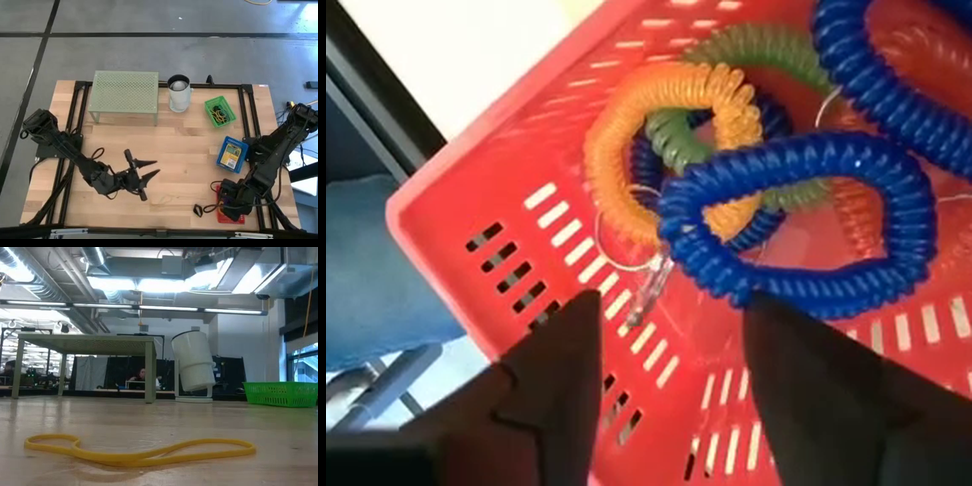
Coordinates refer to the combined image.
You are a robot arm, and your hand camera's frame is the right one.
| the red basket at (509, 241) axial distance ahead of gripper | 4.9 cm |
| TCP lateral offset to the red basket at (509, 241) | 4.4 cm left |
